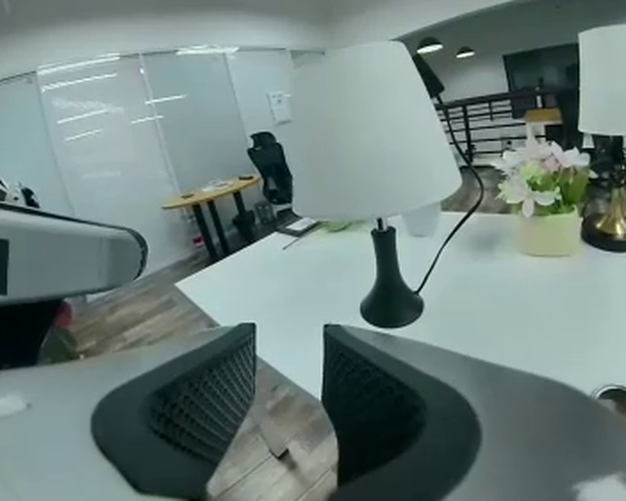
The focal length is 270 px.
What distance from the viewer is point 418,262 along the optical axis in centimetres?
51.2

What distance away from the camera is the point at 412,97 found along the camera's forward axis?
22.8 cm

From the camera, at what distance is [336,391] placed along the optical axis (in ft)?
0.36

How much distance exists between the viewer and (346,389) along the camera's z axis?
0.333 ft

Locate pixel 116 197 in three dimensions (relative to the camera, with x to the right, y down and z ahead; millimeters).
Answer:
(-1959, -465, 2268)

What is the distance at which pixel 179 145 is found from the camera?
103.31 inches

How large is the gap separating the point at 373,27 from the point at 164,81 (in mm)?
3056

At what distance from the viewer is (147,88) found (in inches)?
87.86

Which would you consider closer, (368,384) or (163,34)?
(368,384)

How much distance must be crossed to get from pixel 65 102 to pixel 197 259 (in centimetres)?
212.1

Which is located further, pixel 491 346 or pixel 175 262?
pixel 175 262

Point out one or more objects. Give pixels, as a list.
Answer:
- black cord (441, 250)

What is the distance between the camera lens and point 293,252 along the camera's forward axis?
67.6 cm

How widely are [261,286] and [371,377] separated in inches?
19.32

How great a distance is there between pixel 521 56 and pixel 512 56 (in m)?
0.14

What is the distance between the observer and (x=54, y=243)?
0.07 m

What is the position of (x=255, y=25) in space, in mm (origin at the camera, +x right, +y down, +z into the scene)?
(-780, -3106, 2886)

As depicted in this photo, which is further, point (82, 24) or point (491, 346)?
point (82, 24)
